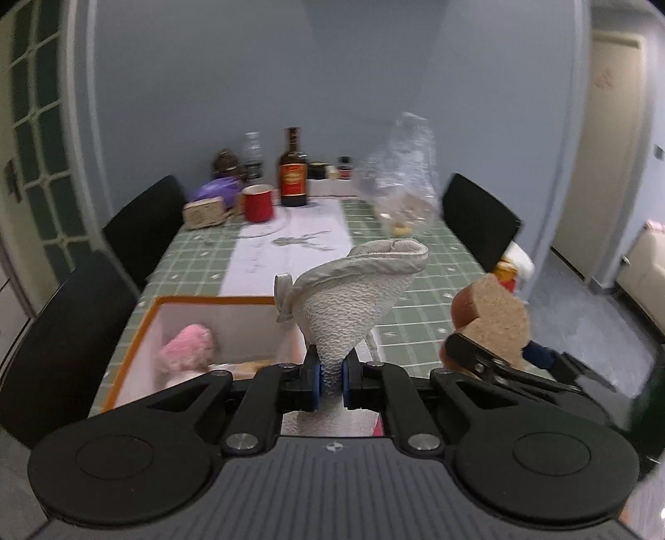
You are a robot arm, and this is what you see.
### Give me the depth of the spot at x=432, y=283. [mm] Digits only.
654

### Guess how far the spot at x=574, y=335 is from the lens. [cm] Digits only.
151

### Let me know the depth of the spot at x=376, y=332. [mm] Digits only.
530

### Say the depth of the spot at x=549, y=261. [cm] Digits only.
222

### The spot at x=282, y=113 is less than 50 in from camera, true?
Yes

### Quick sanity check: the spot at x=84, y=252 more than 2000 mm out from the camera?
No

